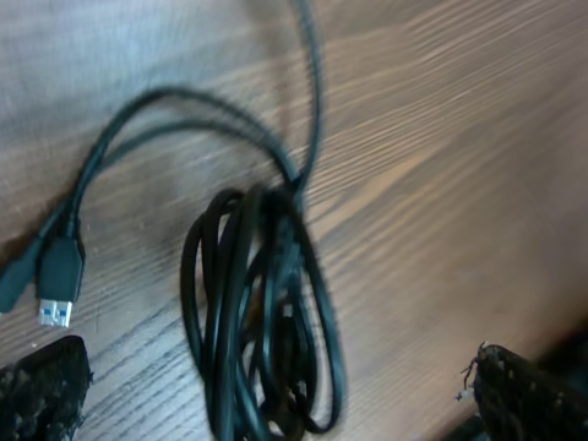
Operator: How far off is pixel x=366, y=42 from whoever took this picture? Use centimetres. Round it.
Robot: Around 21 centimetres
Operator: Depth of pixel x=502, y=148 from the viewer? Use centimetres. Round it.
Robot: Around 26 centimetres
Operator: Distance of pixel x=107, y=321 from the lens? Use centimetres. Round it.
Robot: Around 18 centimetres
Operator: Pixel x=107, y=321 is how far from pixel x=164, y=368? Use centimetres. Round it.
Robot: Around 4 centimetres
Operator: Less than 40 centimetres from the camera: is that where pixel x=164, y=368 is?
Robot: Yes
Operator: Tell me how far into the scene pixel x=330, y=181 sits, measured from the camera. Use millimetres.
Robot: Around 214 millimetres
